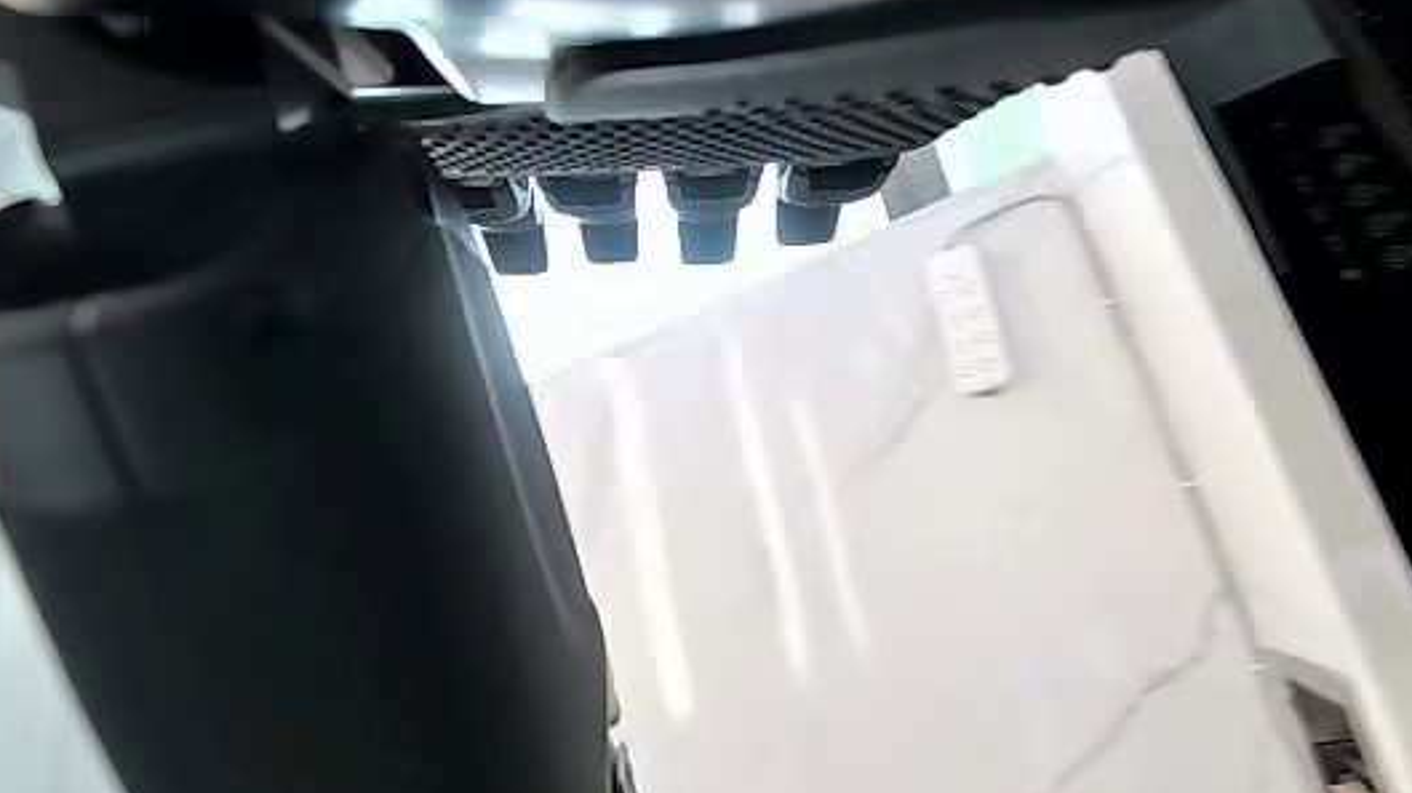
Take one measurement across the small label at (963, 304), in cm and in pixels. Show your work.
Actual size ~ 15.8 cm
Edge pixels: (949, 249), (988, 393)
Size in the image = sqrt((988 - 949)**2 + (393 - 249)**2) = 149 px
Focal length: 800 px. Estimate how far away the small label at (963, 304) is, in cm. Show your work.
Depth = focal length * actual size / size in the image = 800 * 15.8 / 149 = 84.8 cm
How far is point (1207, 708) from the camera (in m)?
0.619
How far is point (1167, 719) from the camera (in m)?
0.632
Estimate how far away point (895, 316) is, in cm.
85.1
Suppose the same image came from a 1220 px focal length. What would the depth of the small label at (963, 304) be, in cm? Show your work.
Depth = focal length * actual size / size in the image = 1220 * 15.8 / 149 = 129.4 cm
